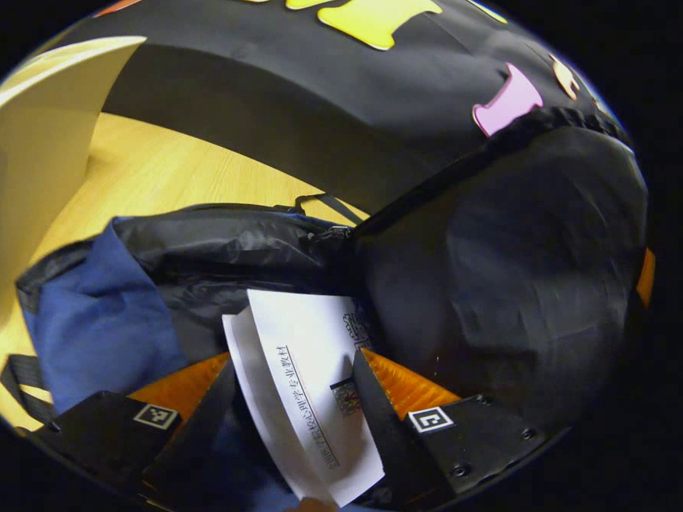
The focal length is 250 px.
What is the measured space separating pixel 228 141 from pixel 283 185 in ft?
0.440

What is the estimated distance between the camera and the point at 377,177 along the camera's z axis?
0.430 m

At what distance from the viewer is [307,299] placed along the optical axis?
0.147 meters

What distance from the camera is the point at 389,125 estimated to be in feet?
1.179

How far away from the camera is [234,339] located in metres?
0.120

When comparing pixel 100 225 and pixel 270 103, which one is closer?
pixel 100 225

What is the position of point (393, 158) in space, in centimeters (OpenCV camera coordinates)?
(10.2, -20.0, 40.4)

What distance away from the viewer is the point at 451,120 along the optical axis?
0.344 meters

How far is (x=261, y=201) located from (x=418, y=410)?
32.1 centimetres

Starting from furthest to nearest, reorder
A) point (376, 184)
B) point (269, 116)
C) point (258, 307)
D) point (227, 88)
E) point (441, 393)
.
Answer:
1. point (376, 184)
2. point (269, 116)
3. point (227, 88)
4. point (258, 307)
5. point (441, 393)

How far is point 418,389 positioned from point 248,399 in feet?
0.293

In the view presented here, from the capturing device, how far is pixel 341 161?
1.333 feet

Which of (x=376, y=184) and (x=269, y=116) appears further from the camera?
(x=376, y=184)

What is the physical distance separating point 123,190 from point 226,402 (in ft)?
0.834

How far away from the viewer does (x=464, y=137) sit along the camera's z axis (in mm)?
365

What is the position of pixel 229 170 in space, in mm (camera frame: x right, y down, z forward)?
(-167, -152, 319)

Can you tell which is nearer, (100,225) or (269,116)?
(100,225)

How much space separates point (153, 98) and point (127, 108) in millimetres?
57

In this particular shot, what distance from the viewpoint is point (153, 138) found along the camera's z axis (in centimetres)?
24.2

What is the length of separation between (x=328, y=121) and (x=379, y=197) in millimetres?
193

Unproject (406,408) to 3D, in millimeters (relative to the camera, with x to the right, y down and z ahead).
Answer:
(31, 72, 81)

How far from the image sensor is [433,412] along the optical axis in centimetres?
6.8

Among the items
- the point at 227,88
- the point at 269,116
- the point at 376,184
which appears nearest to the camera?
the point at 227,88
